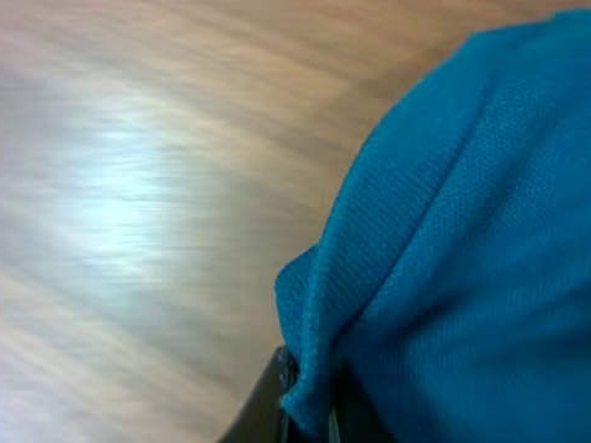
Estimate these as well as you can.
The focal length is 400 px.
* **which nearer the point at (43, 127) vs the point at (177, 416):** point at (177, 416)
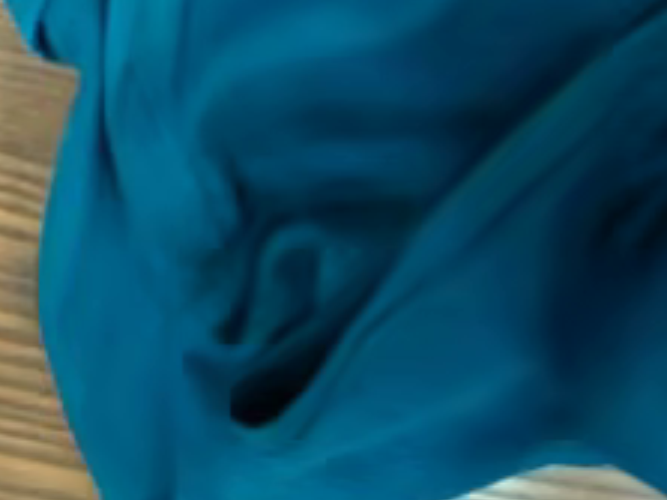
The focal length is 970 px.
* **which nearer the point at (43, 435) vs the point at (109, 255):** point at (109, 255)
